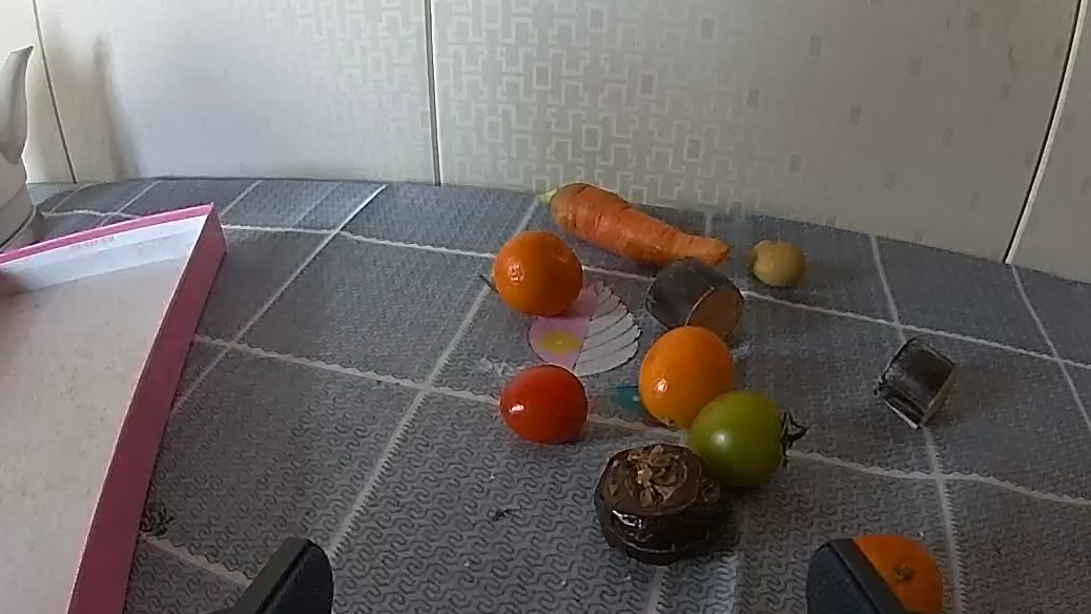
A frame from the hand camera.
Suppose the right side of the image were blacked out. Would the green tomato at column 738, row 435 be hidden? Yes.
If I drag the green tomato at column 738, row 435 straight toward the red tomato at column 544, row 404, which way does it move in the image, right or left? Left.
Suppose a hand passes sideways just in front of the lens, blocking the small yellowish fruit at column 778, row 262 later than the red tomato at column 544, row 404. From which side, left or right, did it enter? Left.
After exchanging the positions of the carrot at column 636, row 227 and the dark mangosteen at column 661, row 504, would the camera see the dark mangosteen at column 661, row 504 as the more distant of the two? Yes.
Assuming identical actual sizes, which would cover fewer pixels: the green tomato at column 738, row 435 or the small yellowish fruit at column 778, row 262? The small yellowish fruit.
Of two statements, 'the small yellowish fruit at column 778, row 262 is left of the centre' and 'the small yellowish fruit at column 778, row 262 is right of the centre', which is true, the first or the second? The second.
